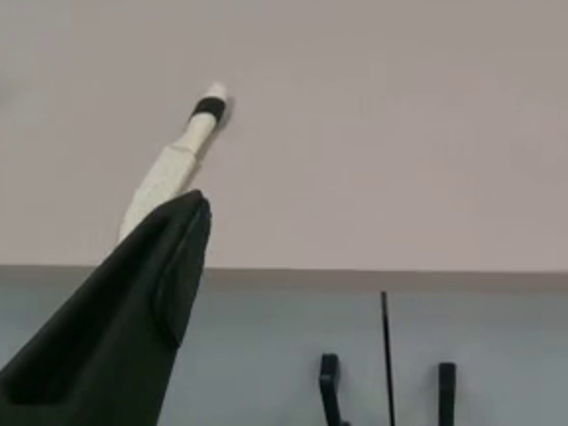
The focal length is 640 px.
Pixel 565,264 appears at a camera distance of 34 cm.
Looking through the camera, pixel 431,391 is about 43 cm away.
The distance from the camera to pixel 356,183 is 42 cm.
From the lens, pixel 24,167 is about 49 cm away.
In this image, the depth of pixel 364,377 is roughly 44 cm.
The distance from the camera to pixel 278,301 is 40 cm.
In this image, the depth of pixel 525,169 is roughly 41 cm.
